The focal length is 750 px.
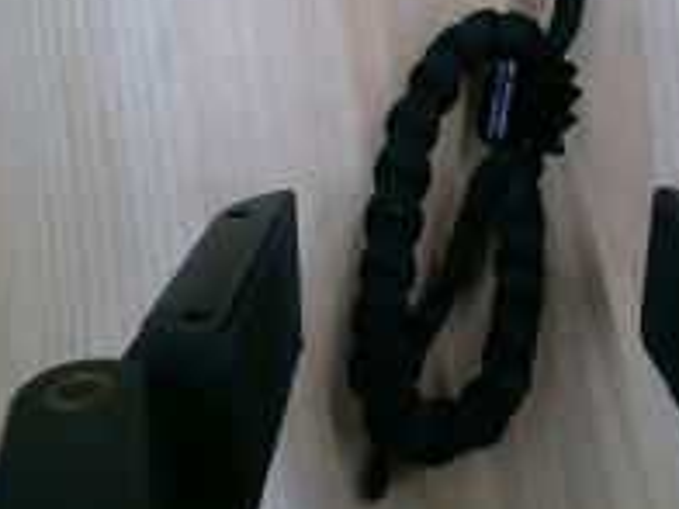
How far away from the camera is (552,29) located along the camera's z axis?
4.45 inches

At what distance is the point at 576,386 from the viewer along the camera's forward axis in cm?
11.7

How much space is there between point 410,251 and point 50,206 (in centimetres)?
5.9

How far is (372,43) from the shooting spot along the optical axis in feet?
0.390

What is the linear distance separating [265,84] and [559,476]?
77 mm

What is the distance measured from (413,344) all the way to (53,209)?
0.062 metres

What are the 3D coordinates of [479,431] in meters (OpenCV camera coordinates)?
(0.021, 0.027, 0.115)

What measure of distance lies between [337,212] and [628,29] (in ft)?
0.181

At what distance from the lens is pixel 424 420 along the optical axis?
115 millimetres

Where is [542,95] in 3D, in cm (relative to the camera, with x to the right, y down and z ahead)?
(3.2, -2.5, 11.4)

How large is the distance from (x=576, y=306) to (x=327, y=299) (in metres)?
0.039

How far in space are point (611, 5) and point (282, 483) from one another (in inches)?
3.63

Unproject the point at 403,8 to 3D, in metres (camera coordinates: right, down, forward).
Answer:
(0.010, -0.040, 0.118)

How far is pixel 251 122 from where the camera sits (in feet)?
0.399

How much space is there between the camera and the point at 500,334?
4.51 inches

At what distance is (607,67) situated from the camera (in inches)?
4.52

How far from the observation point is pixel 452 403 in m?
0.117

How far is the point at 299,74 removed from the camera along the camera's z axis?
120 mm
